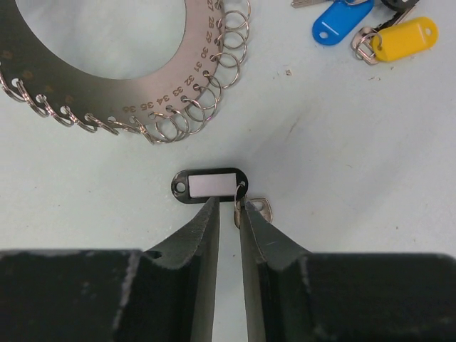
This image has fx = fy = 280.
(1) A robot computes the horizontal offset from the black-rimmed tag key at <194, 187> to the yellow key at <397, 42> in image pixels, with x increasing rightward. Is that offset negative or positive?
A: positive B: negative
Solution: A: positive
(2) To protect a centred gripper from the blue key at <340, 18>, on which side should a bumper pad go, left or right?
A: left B: right
Solution: B: right
(3) If the photo is rotated 90 degrees clockwise, which ends up farther left: the black-rimmed tag key at <194, 187> or the yellow key at <397, 42>?
A: the black-rimmed tag key B: the yellow key
Solution: A: the black-rimmed tag key
(4) If a cursor moved straight across the picture from right to left, would it pass the black-rimmed tag key at <194, 187> before the yellow key at <397, 42>?
A: no B: yes
Solution: A: no
(5) Rejecting the object shown higher in the frame, which of the yellow key at <397, 42> or the black-rimmed tag key at <194, 187> would be chosen?
A: the yellow key B: the black-rimmed tag key
Solution: B: the black-rimmed tag key
